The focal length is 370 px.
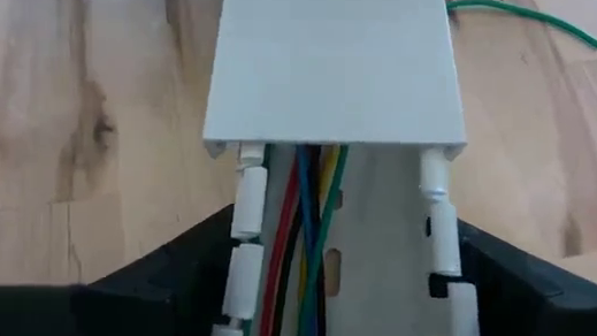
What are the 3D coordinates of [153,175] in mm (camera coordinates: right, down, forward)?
(-46, 2, 116)

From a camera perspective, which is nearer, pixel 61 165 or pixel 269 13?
pixel 269 13

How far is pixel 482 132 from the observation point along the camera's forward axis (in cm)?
13.9

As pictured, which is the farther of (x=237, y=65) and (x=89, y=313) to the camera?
(x=237, y=65)

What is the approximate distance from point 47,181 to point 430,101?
0.110 meters

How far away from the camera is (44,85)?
12.0 centimetres

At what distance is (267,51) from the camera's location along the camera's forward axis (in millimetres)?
83

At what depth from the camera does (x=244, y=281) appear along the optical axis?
2.77 inches

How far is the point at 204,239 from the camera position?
79 mm

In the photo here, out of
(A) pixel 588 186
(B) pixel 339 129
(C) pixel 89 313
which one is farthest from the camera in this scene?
(A) pixel 588 186

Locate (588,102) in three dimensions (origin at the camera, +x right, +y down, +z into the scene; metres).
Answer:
(0.118, -0.027, 0.152)

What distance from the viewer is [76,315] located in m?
0.037

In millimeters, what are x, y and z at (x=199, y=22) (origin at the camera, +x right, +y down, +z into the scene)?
(-38, -55, 139)

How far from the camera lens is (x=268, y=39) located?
8.4 centimetres

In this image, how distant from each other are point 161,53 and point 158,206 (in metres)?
0.056

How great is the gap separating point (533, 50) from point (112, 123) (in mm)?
168

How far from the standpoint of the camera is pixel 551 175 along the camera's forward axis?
0.138 m

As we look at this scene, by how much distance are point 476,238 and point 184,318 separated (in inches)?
2.39

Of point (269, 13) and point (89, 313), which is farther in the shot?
point (269, 13)

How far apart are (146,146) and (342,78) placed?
0.071 meters

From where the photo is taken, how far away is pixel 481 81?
0.481ft

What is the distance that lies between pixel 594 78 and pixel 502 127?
5.4 centimetres

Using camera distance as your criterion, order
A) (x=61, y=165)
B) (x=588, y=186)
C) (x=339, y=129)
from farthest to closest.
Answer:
(x=588, y=186) → (x=61, y=165) → (x=339, y=129)
